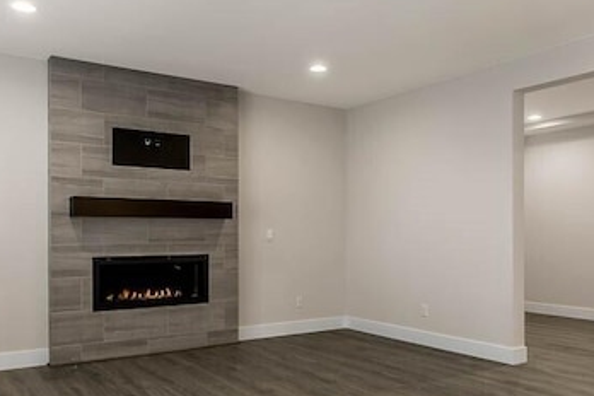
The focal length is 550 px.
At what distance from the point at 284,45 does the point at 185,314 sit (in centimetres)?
285

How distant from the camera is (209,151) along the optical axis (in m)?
5.90

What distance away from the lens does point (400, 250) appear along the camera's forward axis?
20.2ft

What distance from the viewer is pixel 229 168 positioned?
6016 millimetres

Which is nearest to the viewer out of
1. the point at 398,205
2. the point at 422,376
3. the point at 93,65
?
the point at 422,376

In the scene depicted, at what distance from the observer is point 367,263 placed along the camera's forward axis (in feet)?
21.7

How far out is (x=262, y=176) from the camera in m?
6.36

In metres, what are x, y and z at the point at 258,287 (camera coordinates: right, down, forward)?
(-0.44, 1.03, 6.23)

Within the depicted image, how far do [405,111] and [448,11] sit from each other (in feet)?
7.63

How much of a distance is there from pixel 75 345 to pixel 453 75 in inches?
175

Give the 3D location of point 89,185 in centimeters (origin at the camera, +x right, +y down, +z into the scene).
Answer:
(-193, -11, 519)

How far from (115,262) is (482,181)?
3.59 metres

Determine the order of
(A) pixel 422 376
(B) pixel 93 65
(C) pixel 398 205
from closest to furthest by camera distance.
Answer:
(A) pixel 422 376
(B) pixel 93 65
(C) pixel 398 205

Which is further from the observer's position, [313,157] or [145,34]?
[313,157]

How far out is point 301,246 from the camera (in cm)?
659

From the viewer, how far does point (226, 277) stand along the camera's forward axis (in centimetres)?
591

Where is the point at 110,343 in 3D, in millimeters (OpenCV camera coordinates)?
(-1768, 1390, 5168)

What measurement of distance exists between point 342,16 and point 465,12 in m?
0.86

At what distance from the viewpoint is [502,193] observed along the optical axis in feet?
16.5

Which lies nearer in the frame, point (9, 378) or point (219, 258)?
point (9, 378)

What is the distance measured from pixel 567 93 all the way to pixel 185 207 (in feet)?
14.4

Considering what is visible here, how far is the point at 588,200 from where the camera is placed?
24.9ft

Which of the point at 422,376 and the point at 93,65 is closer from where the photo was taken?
the point at 422,376
